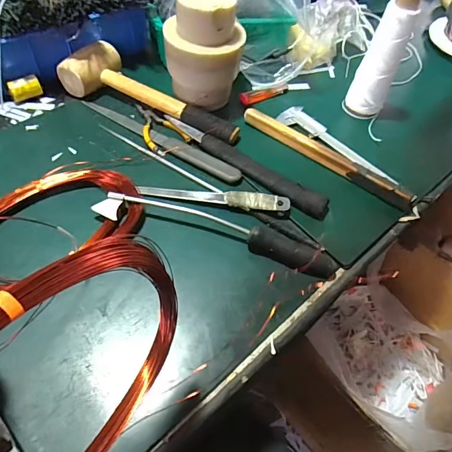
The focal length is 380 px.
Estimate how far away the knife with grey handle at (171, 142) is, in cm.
53.8
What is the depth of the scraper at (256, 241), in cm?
44.7
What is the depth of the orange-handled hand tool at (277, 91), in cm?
62.5
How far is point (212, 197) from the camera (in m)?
0.466
